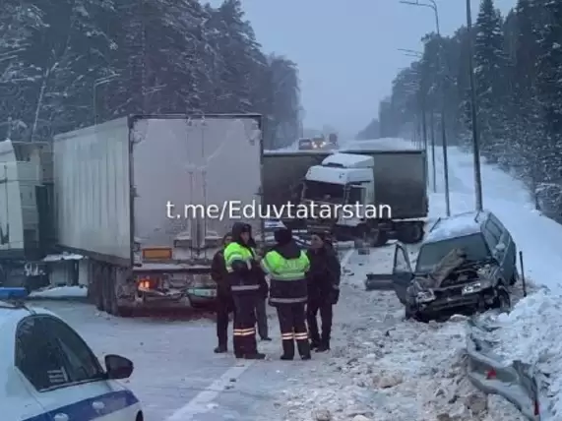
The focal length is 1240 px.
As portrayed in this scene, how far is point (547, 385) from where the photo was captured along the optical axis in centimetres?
986

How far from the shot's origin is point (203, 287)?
21.4m

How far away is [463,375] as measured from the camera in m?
12.2

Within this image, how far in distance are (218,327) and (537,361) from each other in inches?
260

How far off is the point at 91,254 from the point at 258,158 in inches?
196

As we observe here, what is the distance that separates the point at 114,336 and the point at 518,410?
36.1 ft

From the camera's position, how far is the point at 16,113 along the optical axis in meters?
61.4

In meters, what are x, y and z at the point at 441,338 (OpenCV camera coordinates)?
(2.29, 1.84, 17.71)

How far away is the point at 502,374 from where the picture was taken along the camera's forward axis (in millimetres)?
10448

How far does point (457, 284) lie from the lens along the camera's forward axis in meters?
20.7

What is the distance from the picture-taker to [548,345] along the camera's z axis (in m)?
12.2

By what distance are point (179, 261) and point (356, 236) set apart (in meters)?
21.4

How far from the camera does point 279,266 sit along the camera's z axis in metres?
16.0

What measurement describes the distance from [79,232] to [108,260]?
9.86ft

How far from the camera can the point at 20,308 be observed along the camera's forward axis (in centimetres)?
691

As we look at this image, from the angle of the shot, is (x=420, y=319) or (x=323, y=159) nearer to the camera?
(x=420, y=319)

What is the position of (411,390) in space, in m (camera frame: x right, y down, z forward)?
(1.40, 1.92, 13.24)

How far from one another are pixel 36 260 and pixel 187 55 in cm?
4170

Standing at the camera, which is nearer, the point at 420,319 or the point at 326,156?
the point at 420,319

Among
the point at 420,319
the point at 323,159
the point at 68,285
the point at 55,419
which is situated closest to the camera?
the point at 55,419

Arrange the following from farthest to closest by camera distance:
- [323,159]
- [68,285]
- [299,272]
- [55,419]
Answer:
[323,159] > [68,285] > [299,272] > [55,419]

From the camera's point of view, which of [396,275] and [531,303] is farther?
[396,275]

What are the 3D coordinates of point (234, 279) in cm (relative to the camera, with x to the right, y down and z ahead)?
(-61, 92, 1636)
